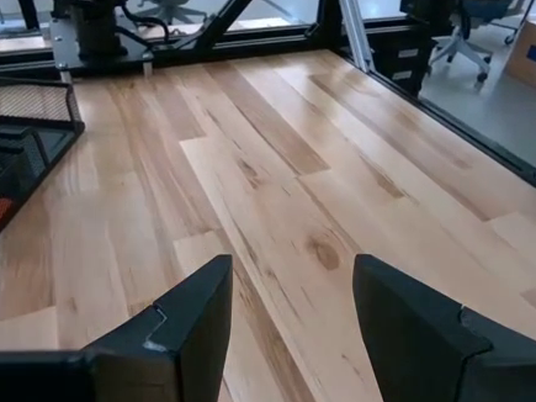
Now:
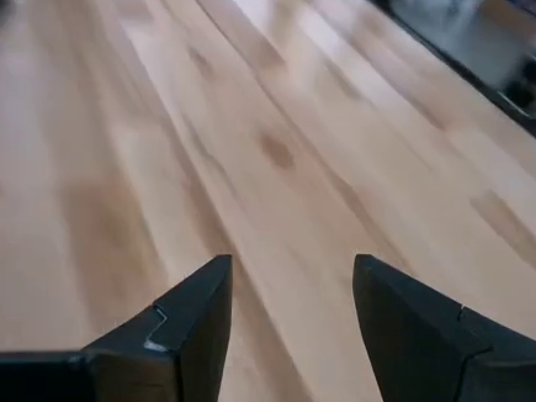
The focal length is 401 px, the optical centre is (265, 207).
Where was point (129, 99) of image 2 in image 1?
[188, 210]
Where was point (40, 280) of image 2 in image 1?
hidden
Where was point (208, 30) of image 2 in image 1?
[254, 138]
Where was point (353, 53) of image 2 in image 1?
[389, 149]
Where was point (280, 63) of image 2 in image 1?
[321, 165]
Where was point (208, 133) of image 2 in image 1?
[260, 239]
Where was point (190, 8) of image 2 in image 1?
[236, 119]
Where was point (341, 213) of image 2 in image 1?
hidden
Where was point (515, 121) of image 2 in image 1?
out of view
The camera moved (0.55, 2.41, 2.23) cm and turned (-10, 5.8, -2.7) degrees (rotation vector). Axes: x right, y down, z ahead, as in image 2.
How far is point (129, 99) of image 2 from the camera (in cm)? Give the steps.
Match in image 1: (188, 210)
Lens distortion: small
With the camera's turn undone = (188, 210) rotated by (10, -5.8, 2.7) degrees = (145, 134)
Disparity in y = 134 - 99 = 35 px
Pixels from centre = 134 - 207 = -73 px
Depth = (focal length · move down - pixels from centre · move ahead) / disparity = (401 · 2.41 - (-73) · 2.23) / 35 = (966.41 - (-162.79)) / 35 = 1129.2 / 35 = 32.3 cm
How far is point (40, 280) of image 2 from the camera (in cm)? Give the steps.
Match in image 1: hidden, so can't triangulate
Depth by eye ≈ 21.0 cm
